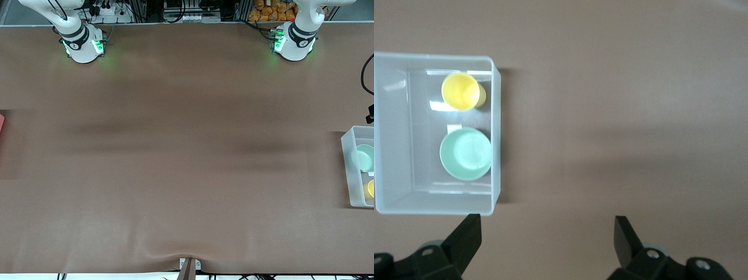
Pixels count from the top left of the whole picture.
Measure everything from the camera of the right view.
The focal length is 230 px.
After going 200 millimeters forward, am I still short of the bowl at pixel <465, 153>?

Yep.

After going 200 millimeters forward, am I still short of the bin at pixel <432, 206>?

Yep.

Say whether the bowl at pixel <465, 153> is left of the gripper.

Yep.

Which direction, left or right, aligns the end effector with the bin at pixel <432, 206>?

Left.

